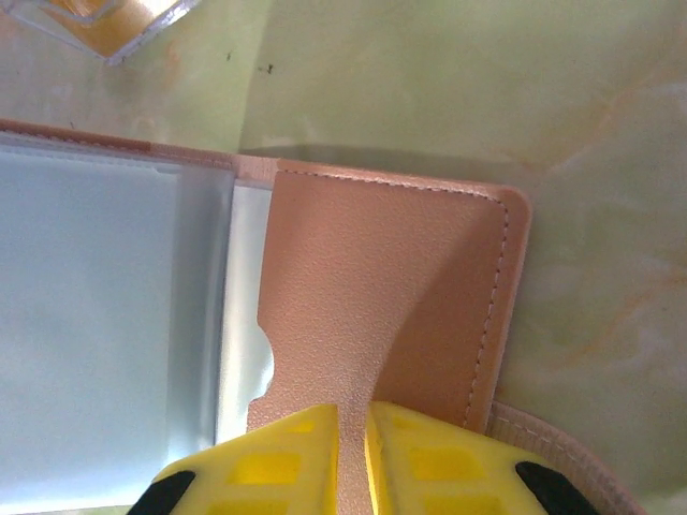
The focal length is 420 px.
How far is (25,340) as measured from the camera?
0.093m

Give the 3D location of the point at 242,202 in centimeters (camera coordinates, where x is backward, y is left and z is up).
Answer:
(-10.8, 2.7, 1.4)

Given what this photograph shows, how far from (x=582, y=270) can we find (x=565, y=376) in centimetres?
2.0

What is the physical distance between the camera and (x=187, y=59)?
0.127 meters

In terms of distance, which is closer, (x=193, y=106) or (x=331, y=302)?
(x=331, y=302)

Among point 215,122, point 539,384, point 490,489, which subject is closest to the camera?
point 490,489

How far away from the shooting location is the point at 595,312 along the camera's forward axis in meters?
0.073

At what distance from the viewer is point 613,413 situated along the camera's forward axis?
0.072 meters

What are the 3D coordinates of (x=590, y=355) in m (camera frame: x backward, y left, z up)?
(-0.073, -0.043, -0.017)

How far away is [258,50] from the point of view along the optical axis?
111 mm

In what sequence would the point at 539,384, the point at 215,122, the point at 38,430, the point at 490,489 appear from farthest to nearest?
1. the point at 215,122
2. the point at 38,430
3. the point at 539,384
4. the point at 490,489

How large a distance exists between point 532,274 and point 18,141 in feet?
0.353

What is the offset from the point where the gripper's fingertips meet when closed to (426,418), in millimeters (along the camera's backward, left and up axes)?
(13, -14, 6)

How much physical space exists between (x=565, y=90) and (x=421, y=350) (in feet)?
0.180

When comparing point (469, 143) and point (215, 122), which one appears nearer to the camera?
point (469, 143)

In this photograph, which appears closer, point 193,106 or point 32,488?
point 32,488

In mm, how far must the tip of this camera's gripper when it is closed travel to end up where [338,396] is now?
7

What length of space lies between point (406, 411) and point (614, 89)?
69 mm

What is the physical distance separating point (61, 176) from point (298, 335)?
0.063 m

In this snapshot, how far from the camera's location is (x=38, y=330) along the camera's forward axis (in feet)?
0.307

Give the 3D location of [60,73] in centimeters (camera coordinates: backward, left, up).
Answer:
(-17.0, 11.8, 7.6)

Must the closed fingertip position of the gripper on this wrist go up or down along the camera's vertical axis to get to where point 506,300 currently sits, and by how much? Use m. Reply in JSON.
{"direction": "up", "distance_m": 0.028}

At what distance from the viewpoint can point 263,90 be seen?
4.37 inches

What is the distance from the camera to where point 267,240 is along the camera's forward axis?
105mm

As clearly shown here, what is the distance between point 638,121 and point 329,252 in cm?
6.3

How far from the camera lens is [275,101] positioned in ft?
0.358

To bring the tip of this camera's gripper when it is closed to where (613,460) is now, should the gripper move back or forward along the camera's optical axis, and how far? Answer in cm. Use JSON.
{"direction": "back", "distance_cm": 2.0}
